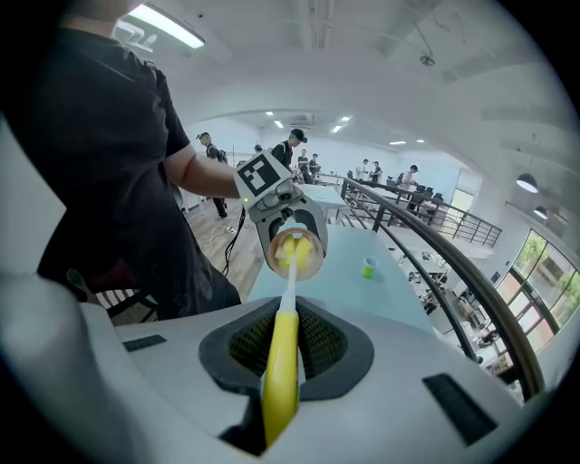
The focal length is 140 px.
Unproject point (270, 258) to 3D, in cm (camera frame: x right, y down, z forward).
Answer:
(-2.6, 4.2, 20.0)

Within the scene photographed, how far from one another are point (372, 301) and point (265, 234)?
1.890 feet

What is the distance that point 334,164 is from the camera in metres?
4.982

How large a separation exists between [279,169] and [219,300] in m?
0.323

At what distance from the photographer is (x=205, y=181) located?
319 mm

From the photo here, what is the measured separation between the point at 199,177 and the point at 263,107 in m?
2.783

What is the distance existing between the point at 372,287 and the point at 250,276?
4.666 feet

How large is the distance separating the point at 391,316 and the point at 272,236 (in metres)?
0.602

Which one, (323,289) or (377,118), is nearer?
(323,289)

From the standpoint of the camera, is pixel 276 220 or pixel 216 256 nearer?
pixel 276 220

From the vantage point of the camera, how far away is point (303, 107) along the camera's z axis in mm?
1957

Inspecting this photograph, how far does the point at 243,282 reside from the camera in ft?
5.097

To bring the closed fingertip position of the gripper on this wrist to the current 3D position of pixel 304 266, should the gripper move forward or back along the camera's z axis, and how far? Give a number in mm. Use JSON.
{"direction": "forward", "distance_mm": 82}

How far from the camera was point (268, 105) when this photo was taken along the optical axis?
78.79 inches

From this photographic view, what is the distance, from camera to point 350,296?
1.739ft

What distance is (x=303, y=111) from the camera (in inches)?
80.27

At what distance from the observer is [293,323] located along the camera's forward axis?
80 millimetres

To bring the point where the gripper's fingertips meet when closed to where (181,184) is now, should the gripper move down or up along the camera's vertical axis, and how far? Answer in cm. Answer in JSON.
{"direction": "up", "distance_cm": 18.6}

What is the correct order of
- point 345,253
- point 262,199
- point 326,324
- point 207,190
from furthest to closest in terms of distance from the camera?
1. point 345,253
2. point 207,190
3. point 262,199
4. point 326,324

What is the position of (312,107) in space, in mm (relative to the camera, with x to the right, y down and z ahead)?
(429, -2210, 1934)

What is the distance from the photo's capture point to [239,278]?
1596 mm

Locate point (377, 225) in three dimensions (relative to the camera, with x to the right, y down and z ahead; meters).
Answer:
(0.904, -0.054, 1.240)

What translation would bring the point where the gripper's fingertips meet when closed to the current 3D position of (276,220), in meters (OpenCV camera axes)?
(-0.014, -0.071, 0.138)

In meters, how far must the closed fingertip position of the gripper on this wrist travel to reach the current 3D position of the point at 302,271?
0.084

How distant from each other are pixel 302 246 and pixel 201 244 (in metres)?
2.423

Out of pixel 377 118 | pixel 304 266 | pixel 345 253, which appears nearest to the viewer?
pixel 304 266

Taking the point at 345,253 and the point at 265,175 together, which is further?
the point at 345,253
